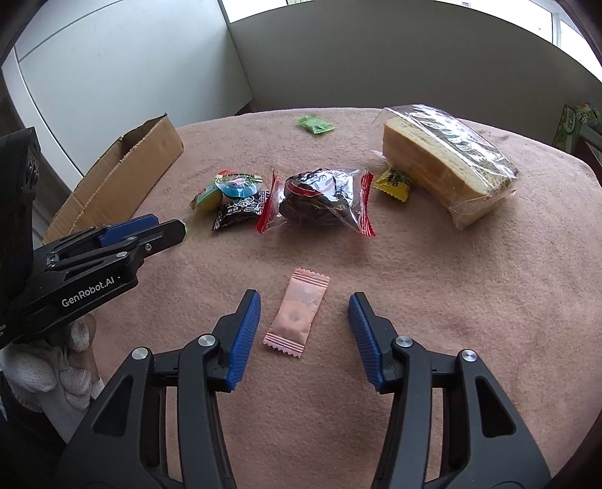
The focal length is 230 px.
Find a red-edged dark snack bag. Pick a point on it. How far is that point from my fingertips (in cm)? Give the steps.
Where the fingertips would meet: at (304, 301), depth ~ 12.9 cm
Red-edged dark snack bag: at (320, 196), depth ~ 14.2 cm
Ahead = object depth - fingertip depth = 14.2 - 12.9 = 1.3 cm
Right of the fingertips ~ 1.0 cm
Down from the fingertips ~ -6.2 cm
Total distance = sqrt(ahead**2 + right**2 + down**2) = sqrt(1.3**2 + 1.0**2 + (-6.2)**2) = 6.4 cm
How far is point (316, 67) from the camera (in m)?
0.575
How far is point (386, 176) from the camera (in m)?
0.170
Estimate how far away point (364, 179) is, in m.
0.159
